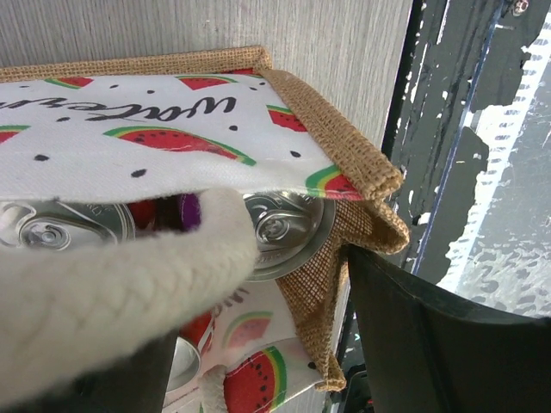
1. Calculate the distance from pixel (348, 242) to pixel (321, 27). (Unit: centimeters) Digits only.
15.0
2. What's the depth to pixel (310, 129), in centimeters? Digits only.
12.3
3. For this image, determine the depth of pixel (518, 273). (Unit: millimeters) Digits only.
404
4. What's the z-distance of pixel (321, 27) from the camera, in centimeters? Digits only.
21.0
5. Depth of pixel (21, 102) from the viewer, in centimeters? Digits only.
13.1
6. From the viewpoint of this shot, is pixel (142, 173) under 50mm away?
No.
